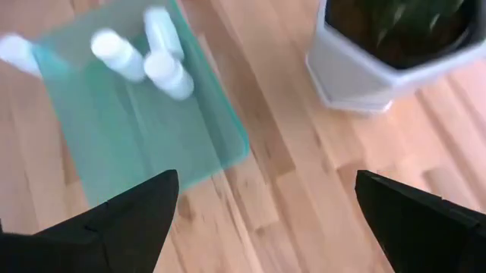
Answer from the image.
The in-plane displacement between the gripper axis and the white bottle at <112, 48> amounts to 6.8 in to the left and 2.0 in up.
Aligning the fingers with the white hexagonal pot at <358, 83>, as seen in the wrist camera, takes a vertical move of 0.9 in up.
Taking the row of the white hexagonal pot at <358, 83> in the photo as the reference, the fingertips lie below it.
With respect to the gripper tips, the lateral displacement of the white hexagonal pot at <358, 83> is 3.4 in to the right.
